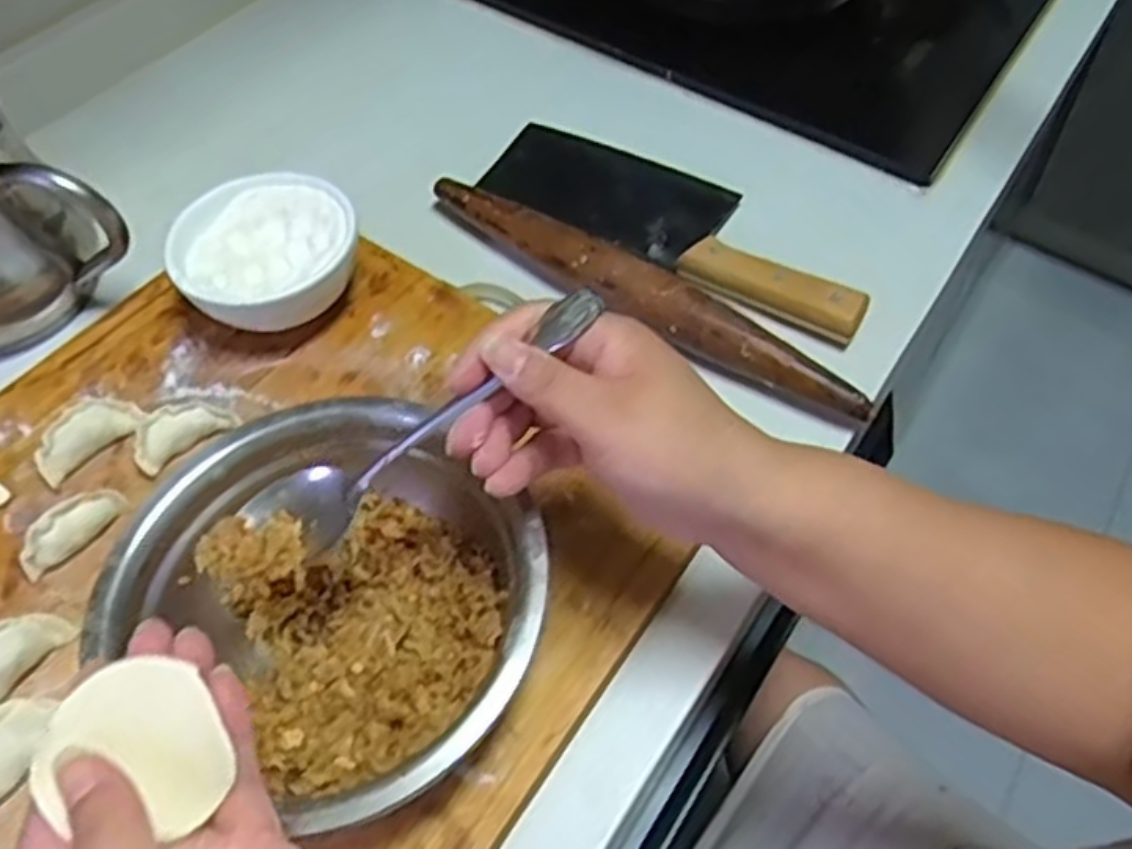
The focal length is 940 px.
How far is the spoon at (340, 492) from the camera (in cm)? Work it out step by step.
Opposite edges: (298, 520), (599, 295)
Actual span across the line of sight ≈ 14.5 cm
Span in the image = √((599 − 298)² + (520 − 295)²) = 376 px
Depth = focal length × actual span / span in the image = 940 × 14.5 / 376 = 36.2 cm
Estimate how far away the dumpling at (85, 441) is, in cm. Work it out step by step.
Opposite edges: (38, 473), (134, 404)
Actual span across the line of sight ≈ 6.0 cm
Span in the image = √((134 − 38)² + (473 − 404)²) = 118 px
Depth = focal length × actual span / span in the image = 940 × 6.0 / 118 = 47.8 cm
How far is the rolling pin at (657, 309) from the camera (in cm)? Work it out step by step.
Opposite edges: (433, 184), (873, 413)
Actual span across the line of sight ≈ 29.7 cm
Span in the image = √((873 − 433)² + (413 − 184)²) = 496 px
Depth = focal length × actual span / span in the image = 940 × 29.7 / 496 = 56.3 cm
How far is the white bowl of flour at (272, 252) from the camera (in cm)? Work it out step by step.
Opposite edges: (163, 252), (355, 252)
Actual span across the line of sight ≈ 10.6 cm
Span in the image = 355 − 163 = 192 px
Depth = focal length × actual span / span in the image = 940 × 10.6 / 192 = 51.9 cm
